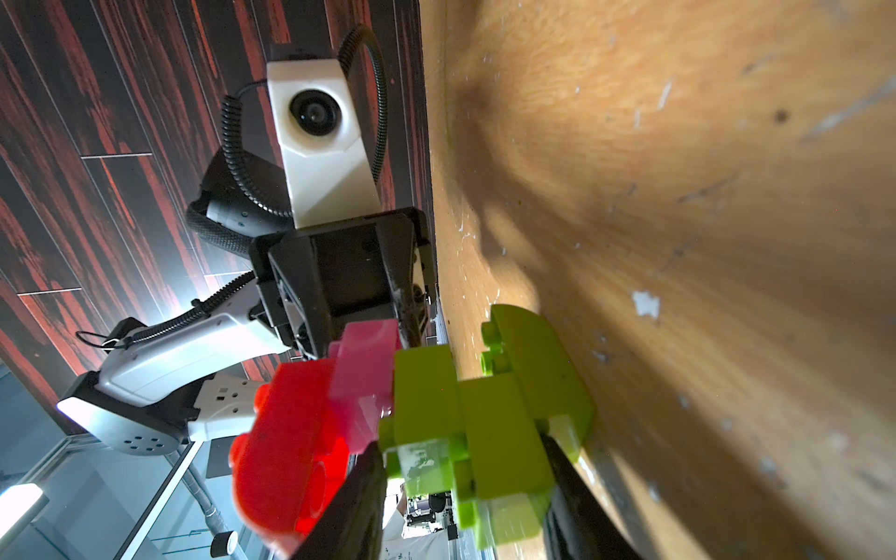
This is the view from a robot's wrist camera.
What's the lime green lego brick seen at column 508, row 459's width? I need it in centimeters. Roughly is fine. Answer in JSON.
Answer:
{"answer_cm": 2}
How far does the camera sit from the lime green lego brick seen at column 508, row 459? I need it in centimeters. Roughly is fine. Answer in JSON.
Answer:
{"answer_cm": 8}
